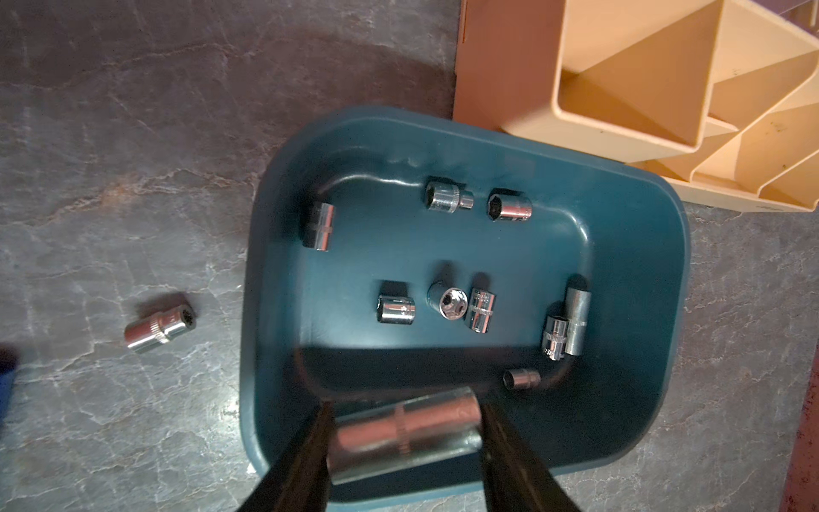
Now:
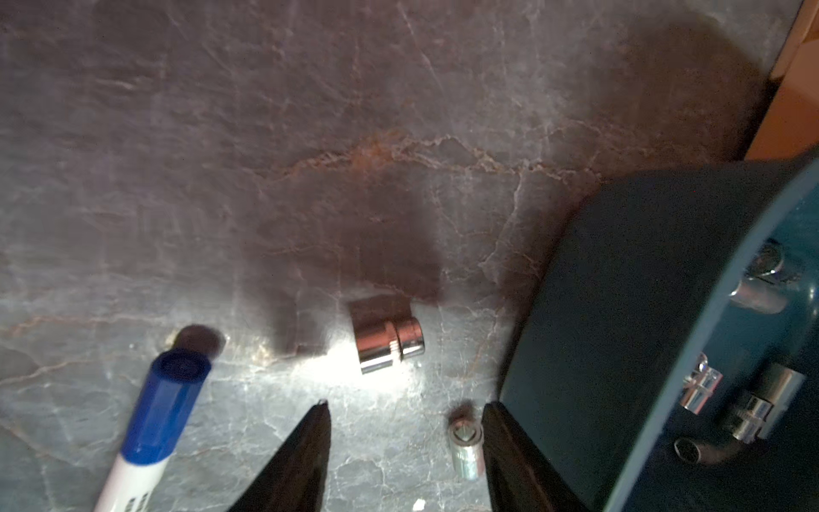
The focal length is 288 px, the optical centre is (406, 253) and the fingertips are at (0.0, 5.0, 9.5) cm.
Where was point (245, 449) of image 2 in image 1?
[67, 436]
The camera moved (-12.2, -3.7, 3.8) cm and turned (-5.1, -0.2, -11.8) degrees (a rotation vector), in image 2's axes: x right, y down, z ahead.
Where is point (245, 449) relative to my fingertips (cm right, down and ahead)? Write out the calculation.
Same point in image 1: (67, 436)
Lens distortion: small
Corrected for the turn = (67, 436) rotated by (5.1, 0.2, 11.8) degrees = (56, 333)
Parallax in x = 56 - 245 = -189 px
Pixels from centre = 56 - 406 = -350 px
Depth = (focal length * move right - pixels from centre * move ahead) / parallax = (288 * (-12.2) - (-350) * 3.8) / (-189) = (-3513.6 - (-1330)) / (-189) = -2183.6 / (-189) = 11.6 cm
Right of the camera: about -6.6 cm
Down from the camera: about 7.4 cm
From the fingertips = (right, down, depth) - fingertips = (-6.6, 7.4, 11.6) - (0.0, 5.0, 9.5) = (-6.6, 2.4, 2.1) cm
Between the fingers? no
